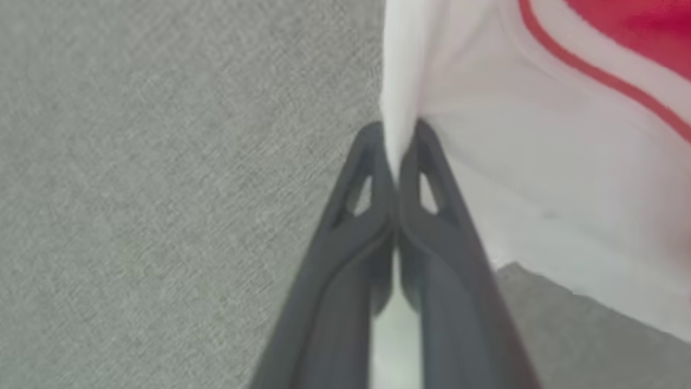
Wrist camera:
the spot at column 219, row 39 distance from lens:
0.219 m
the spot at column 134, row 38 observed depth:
0.237 m
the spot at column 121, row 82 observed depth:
0.240 m
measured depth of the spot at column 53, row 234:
0.258 m
